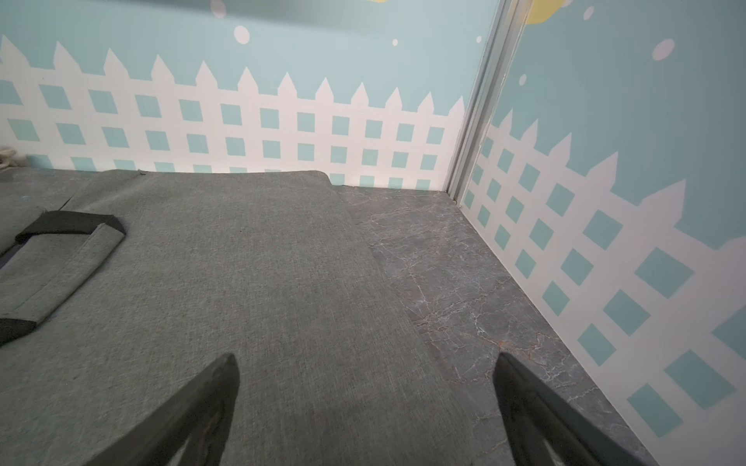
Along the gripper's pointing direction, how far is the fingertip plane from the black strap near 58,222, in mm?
Something like 159 mm.

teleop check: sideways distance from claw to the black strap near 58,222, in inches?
Best guess: 11.7 in to the left.

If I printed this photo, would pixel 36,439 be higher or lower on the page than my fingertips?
Pixel 36,439 is lower in the photo.

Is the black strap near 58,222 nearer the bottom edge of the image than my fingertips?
No.

